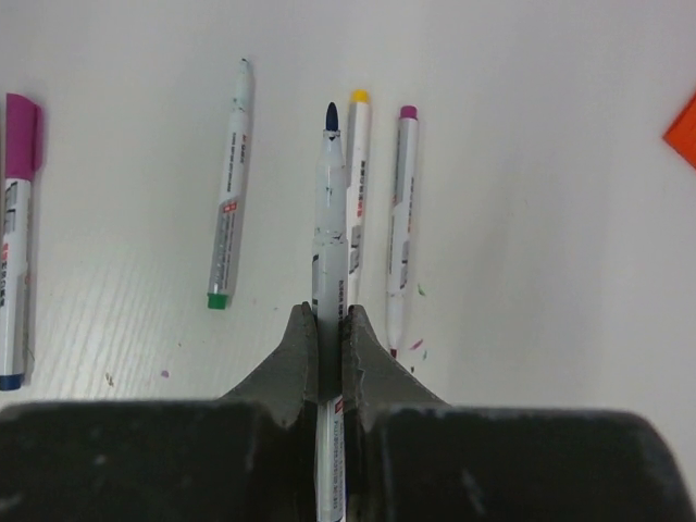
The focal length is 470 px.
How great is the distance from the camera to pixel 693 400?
273 mm

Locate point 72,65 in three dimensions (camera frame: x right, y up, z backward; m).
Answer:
(-0.140, 0.099, -0.233)

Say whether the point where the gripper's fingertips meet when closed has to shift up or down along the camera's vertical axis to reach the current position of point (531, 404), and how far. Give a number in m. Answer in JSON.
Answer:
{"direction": "down", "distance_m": 0.061}

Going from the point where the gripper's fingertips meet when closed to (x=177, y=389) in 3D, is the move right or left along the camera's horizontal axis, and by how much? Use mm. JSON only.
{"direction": "left", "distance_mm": 79}

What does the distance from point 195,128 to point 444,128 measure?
5.26 inches

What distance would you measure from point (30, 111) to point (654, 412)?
1.203ft

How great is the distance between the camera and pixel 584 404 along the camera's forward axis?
0.262 m

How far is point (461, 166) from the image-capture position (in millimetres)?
261

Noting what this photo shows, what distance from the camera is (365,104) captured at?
0.249 metres

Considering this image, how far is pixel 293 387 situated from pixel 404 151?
191mm

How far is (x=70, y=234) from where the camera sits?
0.744 feet

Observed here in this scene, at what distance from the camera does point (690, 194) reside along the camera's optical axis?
28.2 cm

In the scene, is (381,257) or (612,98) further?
(612,98)

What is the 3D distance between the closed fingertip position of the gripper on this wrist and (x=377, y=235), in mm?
106

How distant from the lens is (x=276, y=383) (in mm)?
84

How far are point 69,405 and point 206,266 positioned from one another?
0.208 metres

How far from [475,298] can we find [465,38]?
14.7 cm

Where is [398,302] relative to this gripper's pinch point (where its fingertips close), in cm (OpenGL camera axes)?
(3.1, -0.5, -9.7)

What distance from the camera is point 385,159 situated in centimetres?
25.4

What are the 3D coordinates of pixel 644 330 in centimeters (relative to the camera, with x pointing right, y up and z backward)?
(17.0, -4.0, -27.1)

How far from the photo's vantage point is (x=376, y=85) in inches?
10.12

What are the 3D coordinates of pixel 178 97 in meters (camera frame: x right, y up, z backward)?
(-0.087, 0.084, -0.240)

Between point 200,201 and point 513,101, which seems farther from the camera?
point 513,101

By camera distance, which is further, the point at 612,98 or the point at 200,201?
the point at 612,98

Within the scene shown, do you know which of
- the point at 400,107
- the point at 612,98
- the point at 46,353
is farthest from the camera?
the point at 612,98

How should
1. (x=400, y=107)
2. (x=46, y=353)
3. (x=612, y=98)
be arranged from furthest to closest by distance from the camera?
(x=612, y=98) > (x=400, y=107) > (x=46, y=353)

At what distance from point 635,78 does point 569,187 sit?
0.082 m
